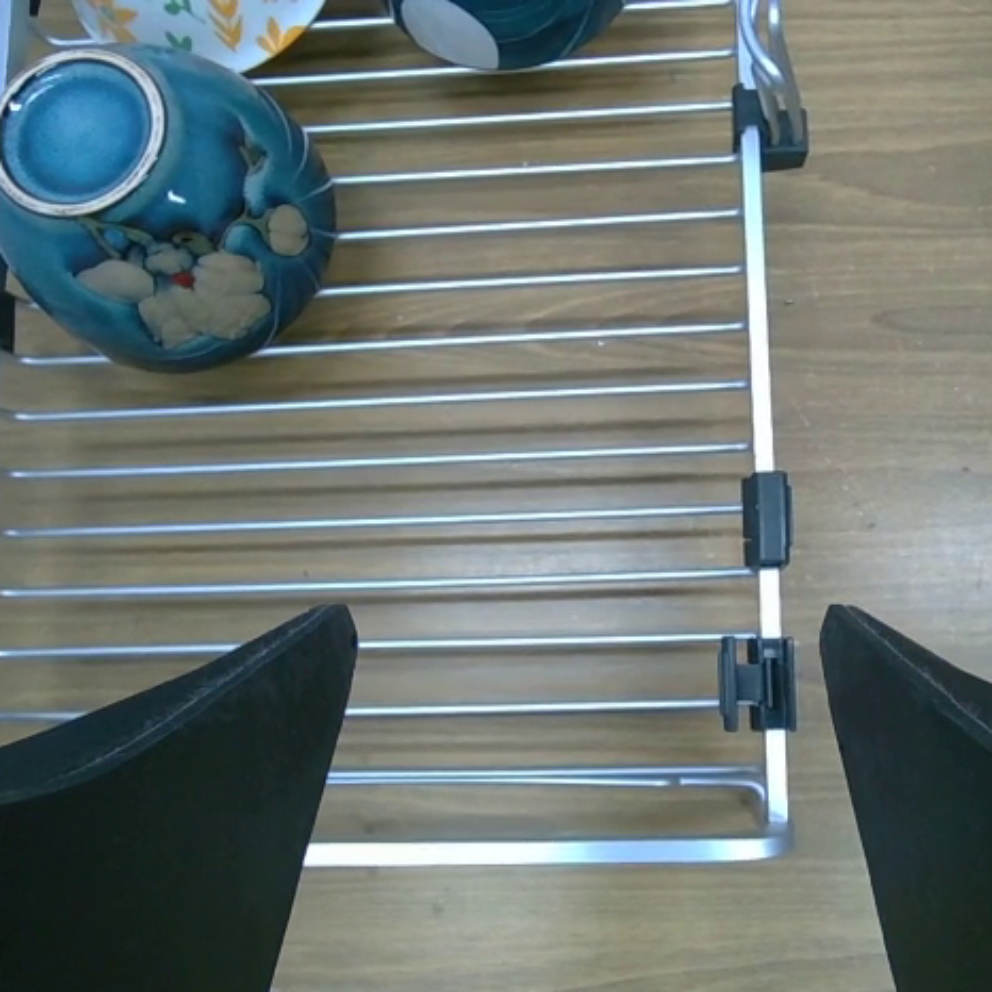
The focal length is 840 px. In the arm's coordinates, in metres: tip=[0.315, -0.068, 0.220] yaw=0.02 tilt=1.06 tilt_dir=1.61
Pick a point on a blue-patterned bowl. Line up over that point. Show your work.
Blue-patterned bowl: at (162, 207)
Going straight down, the gripper lands at: (622, 653)
Gap right in the image ≈ -0.150 m
Gap up in the image ≈ 0.144 m
Image right, in the arm's axes = (cos(yaw), sin(yaw)) = (cos(0.02), sin(0.02)) = (1.000, 0.020)
Image up, in the arm's axes = (-sin(yaw), cos(yaw)) = (-0.020, 1.000)
Move = gap right * image right + gap up * image up = -0.150 * (1.000, 0.020) + 0.144 * (-0.020, 1.000) = (-0.153, 0.141) m
New position = tip + move = (0.315, -0.068) + (-0.153, 0.141) = (0.162, 0.073) m
Length of the move = sqrt((-0.153)^2 + 0.141^2) = 0.208 m
Lined up already (within 0.02 m)? 0.208 >= 0.02, so no
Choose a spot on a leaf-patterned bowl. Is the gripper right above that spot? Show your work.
Leaf-patterned bowl: at (254, 41)
Going straight down, the gripper lands at: (622, 653)
Gap right in the image ≈ -0.149 m
Gap up in the image ≈ 0.247 m
Image right, in the arm's axes = (cos(yaw), sin(yaw)) = (cos(0.02), sin(0.02)) = (1.000, 0.020)
Image up, in the arm's axes = (-sin(yaw), cos(yaw)) = (-0.020, 1.000)
Move = gap right * image right + gap up * image up = -0.149 * (1.000, 0.020) + 0.247 * (-0.020, 1.000) = (-0.154, 0.244) m
New position = tip + move = (0.315, -0.068) + (-0.154, 0.244) = (0.161, 0.176) m
Length of the move = sqrt((-0.154)^2 + 0.244^2) = 0.289 m
Lined up (within 0.02 m)? 0.289 >= 0.02, so no
